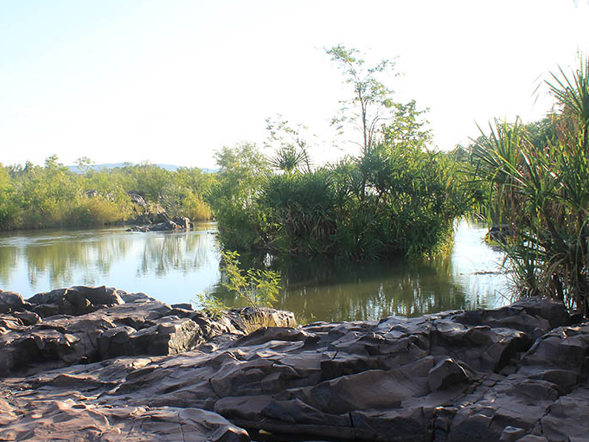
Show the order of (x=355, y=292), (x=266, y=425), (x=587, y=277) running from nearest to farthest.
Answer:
(x=266, y=425) → (x=587, y=277) → (x=355, y=292)

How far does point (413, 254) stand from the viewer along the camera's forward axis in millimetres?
19309

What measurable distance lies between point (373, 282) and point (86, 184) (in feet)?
142

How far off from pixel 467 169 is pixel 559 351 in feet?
12.7

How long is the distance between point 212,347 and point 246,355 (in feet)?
4.51

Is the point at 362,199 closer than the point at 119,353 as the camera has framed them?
No

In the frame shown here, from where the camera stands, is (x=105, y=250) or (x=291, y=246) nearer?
(x=291, y=246)

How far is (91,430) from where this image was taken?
16.7ft

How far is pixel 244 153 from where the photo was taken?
31379 millimetres

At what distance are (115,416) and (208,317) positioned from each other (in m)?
4.75

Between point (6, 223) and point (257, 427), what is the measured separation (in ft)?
131

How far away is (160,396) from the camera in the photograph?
5946 mm

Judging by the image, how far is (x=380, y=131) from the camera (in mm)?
32457

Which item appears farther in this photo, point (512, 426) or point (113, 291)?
point (113, 291)

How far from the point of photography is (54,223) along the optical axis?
42.6 m

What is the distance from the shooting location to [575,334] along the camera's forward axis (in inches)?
229

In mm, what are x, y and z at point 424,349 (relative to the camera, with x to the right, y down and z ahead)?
(1193, 1187, 6127)

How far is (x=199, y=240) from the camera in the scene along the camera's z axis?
31.8m

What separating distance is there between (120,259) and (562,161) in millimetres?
18582

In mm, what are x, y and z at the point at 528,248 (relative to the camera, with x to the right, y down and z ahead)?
(2818, 338, 8121)

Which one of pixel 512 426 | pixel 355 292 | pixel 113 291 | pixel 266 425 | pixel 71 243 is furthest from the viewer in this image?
pixel 71 243

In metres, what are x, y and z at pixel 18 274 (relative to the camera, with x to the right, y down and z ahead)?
(-8.36, 1.62, 19.30)

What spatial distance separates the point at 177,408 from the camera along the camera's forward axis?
18.1ft
